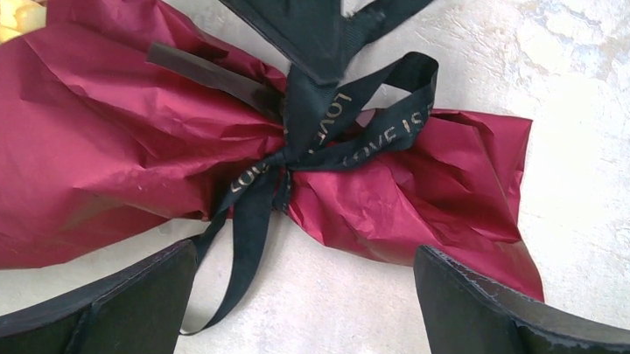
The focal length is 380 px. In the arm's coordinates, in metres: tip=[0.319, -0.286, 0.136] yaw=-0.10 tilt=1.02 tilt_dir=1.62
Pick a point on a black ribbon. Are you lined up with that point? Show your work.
Black ribbon: at (259, 192)
Where the gripper would land if lowered straight down: (343, 252)
Error right in the picture ≈ -0.052 m
Error up in the picture ≈ 0.037 m
Picture right, in the arm's axes = (cos(yaw), sin(yaw)) = (cos(-0.10), sin(-0.10)) = (0.995, -0.100)
Picture up, in the arm's axes = (-sin(yaw), cos(yaw)) = (0.100, 0.995)
Move = error right * picture right + error up * picture up = -0.052 * (0.995, -0.100) + 0.037 * (0.100, 0.995) = (-0.048, 0.042) m
Target = tip + move = (0.319, -0.286) + (-0.048, 0.042) = (0.271, -0.244) m
Length of the move = sqrt((-0.048)^2 + 0.042^2) = 0.064 m
Lined up (within 0.02 m)? 0.064 >= 0.02, so no
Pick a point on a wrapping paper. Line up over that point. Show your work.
Wrapping paper: at (100, 149)
Where the gripper would land if lowered straight down: (343, 252)
Error right in the picture ≈ -0.112 m
Error up in the picture ≈ 0.051 m
Picture right, in the arm's axes = (cos(yaw), sin(yaw)) = (cos(-0.10), sin(-0.10)) = (0.995, -0.100)
Picture up, in the arm's axes = (-sin(yaw), cos(yaw)) = (0.100, 0.995)
Move = error right * picture right + error up * picture up = -0.112 * (0.995, -0.100) + 0.051 * (0.100, 0.995) = (-0.106, 0.062) m
Target = tip + move = (0.319, -0.286) + (-0.106, 0.062) = (0.213, -0.224) m
Length of the move = sqrt((-0.106)^2 + 0.062^2) = 0.123 m
Lined up before the move (within 0.02 m)? 0.123 >= 0.02, so no
